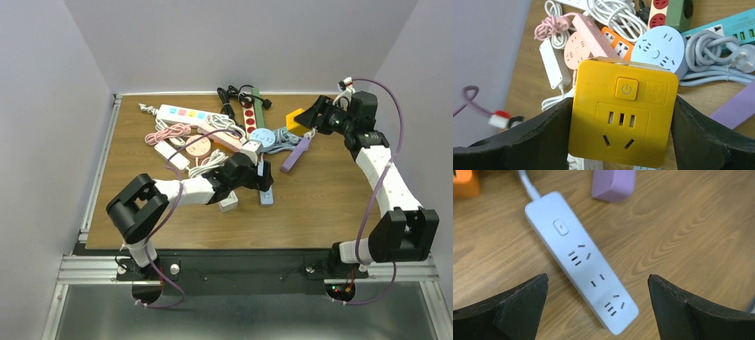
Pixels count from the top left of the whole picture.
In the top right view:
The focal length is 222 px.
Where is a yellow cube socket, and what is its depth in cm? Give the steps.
Pixel: (623, 112)
Opposite edges: (573, 105), (670, 119)
Apparent span = √((670 - 573)² + (119 - 105)²) = 98 px
True span ≈ 5.7 cm
Distance from the camera = focal length · true span / apparent span = 222 · 5.7 / 98 = 12.9 cm
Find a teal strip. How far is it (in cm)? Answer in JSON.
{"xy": [735, 28], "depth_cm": 32.4}
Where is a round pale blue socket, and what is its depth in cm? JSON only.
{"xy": [658, 51], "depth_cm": 35.3}
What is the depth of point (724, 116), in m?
0.288
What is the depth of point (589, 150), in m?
0.128
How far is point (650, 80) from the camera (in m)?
0.126
